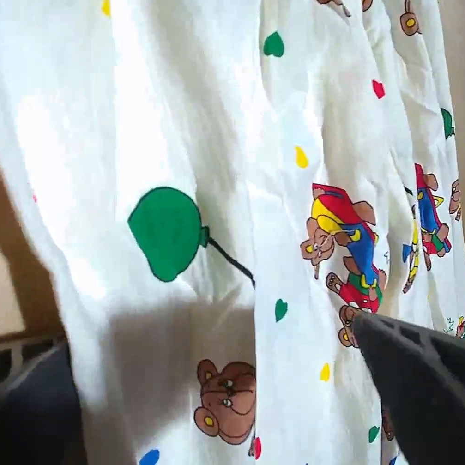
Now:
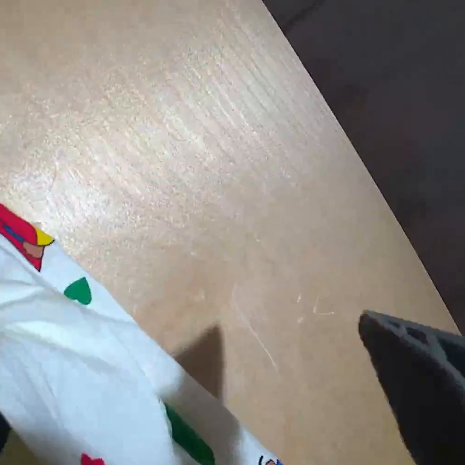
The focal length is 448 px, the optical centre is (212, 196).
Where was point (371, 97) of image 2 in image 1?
hidden
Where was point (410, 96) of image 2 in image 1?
hidden
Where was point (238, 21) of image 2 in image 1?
out of view
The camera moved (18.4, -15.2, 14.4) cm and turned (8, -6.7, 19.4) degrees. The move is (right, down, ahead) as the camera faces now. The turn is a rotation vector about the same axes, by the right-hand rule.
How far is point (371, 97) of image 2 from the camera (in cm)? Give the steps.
In image 1: hidden, so can't triangulate
Depth by eye ≈ 81.7 cm
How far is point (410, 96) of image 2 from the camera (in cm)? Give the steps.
In image 1: hidden, so can't triangulate
Depth by eye ≈ 77.1 cm
